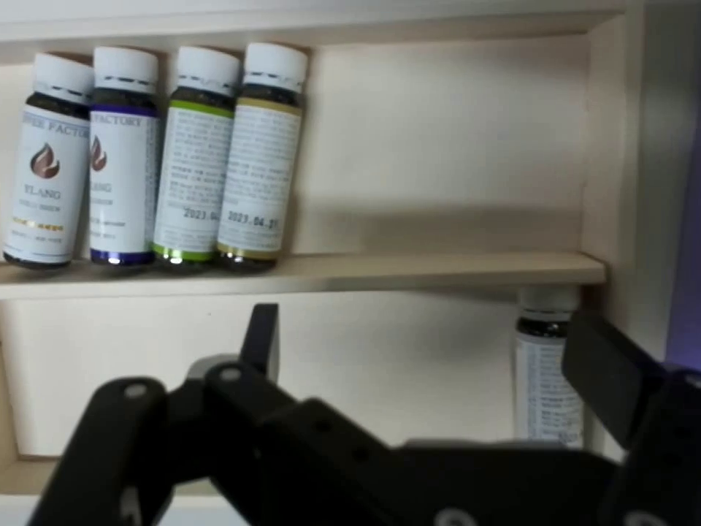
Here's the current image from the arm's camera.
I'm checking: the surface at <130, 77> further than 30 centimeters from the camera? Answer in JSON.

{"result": false}

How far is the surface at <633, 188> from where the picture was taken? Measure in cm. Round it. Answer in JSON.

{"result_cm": 19}

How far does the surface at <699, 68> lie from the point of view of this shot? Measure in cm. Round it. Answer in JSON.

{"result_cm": 20}

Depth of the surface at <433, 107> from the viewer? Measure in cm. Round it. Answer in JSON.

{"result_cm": 21}

